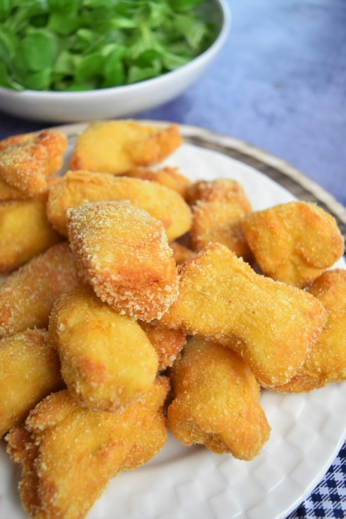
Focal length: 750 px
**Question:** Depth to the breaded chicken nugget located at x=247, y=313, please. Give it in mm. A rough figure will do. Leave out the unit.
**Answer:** 247

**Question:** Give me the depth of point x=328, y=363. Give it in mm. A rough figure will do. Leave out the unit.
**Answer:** 253

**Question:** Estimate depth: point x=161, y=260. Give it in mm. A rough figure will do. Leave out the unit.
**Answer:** 240

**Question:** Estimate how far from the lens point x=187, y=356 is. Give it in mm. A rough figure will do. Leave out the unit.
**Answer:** 262

